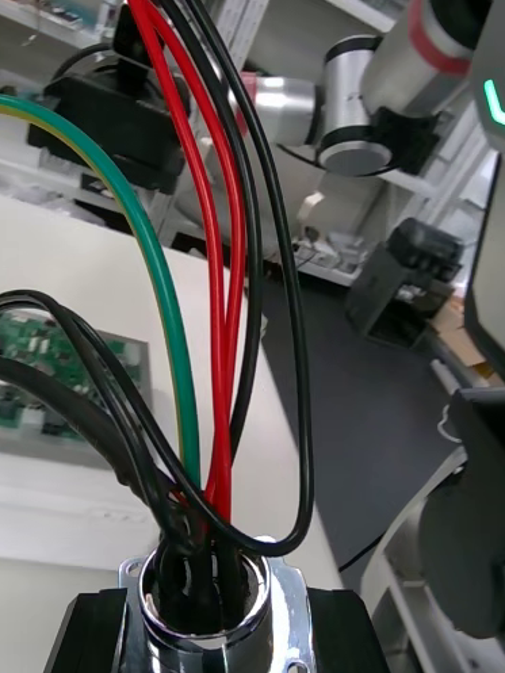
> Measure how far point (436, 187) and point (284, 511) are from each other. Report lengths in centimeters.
299.2 cm.
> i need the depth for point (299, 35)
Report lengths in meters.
2.958 m.
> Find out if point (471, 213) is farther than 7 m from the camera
Nope.
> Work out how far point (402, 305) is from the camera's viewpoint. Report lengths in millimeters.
3102 mm.
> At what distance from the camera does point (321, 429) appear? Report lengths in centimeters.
211.8 cm.
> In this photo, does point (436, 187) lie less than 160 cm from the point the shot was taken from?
Nope.
